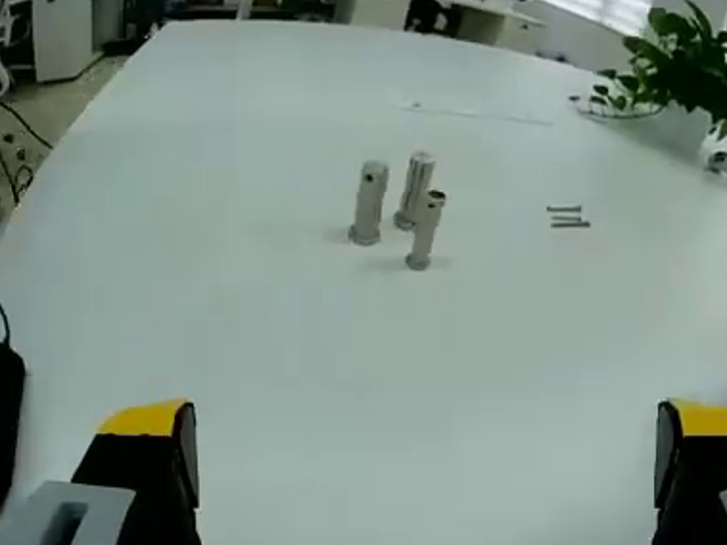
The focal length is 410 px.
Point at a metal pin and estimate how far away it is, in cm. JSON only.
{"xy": [375, 179], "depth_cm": 27.2}
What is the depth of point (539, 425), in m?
0.209
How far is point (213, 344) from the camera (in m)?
0.200
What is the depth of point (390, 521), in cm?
15.1
